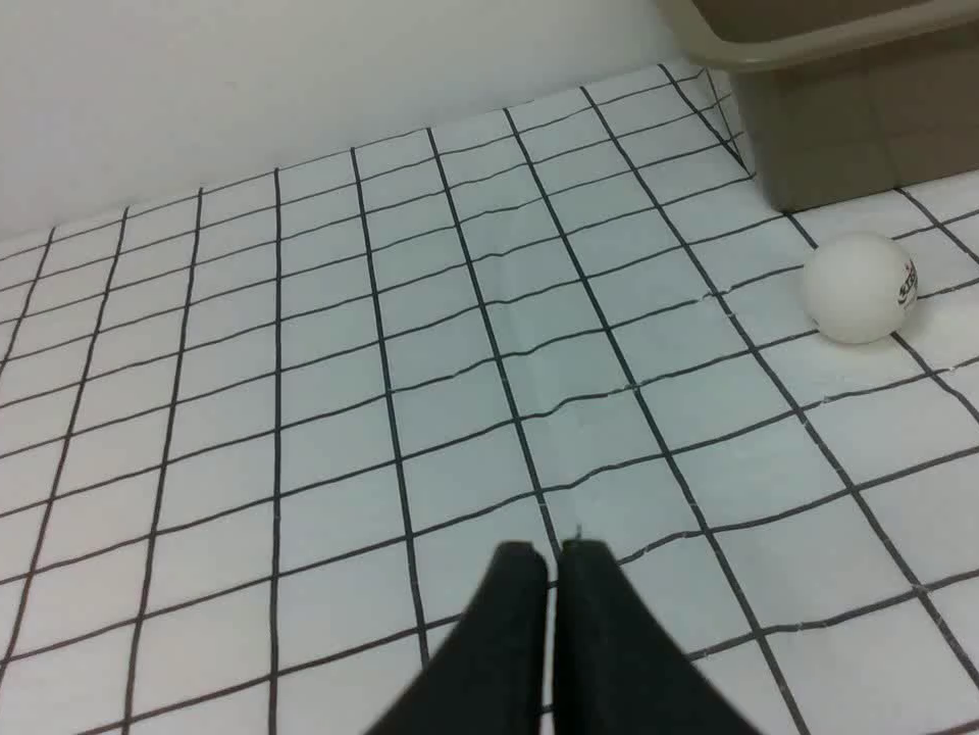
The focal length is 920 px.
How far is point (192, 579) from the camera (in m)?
0.31
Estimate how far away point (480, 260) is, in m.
0.43
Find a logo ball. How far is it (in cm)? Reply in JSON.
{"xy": [859, 287], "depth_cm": 32.3}
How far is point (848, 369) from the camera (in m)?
0.33
